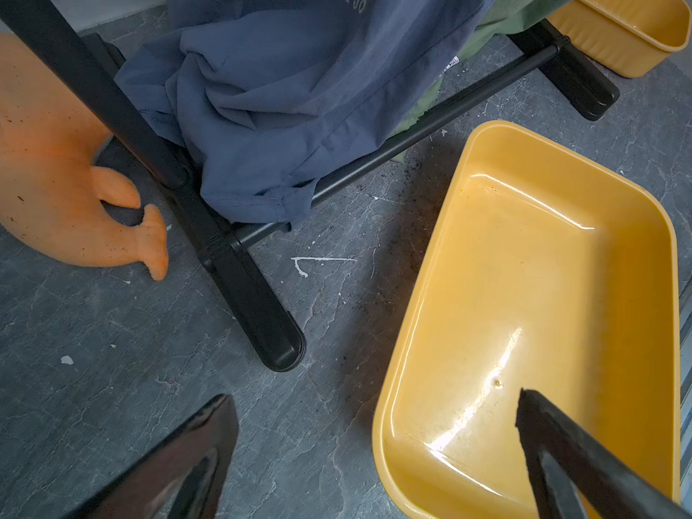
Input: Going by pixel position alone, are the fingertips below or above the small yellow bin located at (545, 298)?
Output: The fingertips appear below the small yellow bin located at (545, 298) in the camera image.
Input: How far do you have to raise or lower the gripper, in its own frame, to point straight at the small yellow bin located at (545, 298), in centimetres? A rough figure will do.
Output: The gripper should go 11 centimetres down.
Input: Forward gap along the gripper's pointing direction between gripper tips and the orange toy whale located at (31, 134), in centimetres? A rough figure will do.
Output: Roughly 18 centimetres ahead of the tips.
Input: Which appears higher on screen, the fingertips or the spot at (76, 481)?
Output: The fingertips are higher in the photo.
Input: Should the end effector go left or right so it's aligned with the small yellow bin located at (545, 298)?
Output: I'd say right.
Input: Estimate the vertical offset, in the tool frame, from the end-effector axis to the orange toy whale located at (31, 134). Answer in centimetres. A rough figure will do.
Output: Move the gripper 6 centimetres up.
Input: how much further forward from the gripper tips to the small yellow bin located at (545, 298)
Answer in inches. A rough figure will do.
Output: Approx. 8 inches.
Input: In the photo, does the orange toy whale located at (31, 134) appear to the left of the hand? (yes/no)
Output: yes
